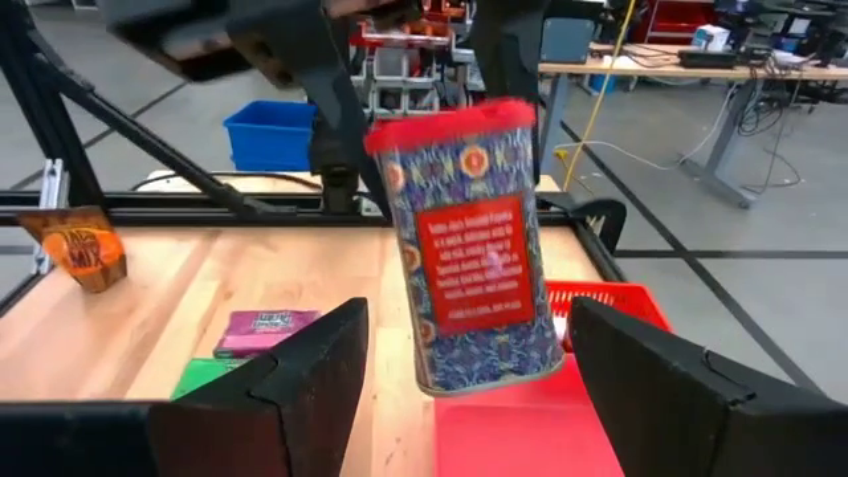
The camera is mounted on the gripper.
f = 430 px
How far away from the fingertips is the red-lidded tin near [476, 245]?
19 millimetres

